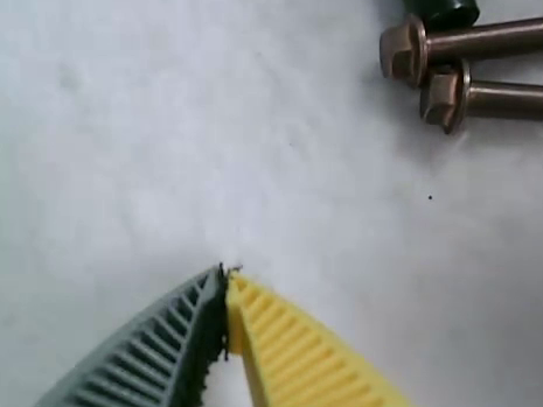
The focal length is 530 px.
what depth is the spot at pixel (296, 65) at
(Unit: cm)
16.1
Depth reading at the spot at pixel (510, 215)? (Unit: cm)
14.4
I want to know how far the spot at pixel (510, 215) is from the spot at pixel (465, 144). (Unit: cm)
2.3
If you stretched a string from the spot at pixel (402, 202) straight to the spot at pixel (463, 57), how long would it be? (Unit: cm)
4.3
Determine the distance from the spot at pixel (30, 8) to the spot at pixel (405, 271). (Unit: cm)
14.9
I want to know how far the spot at pixel (465, 144) is from the camera. (Unit: cm)
14.9
Checking: how far is the spot at pixel (402, 202) from my camera right now? (Unit: cm)
14.8
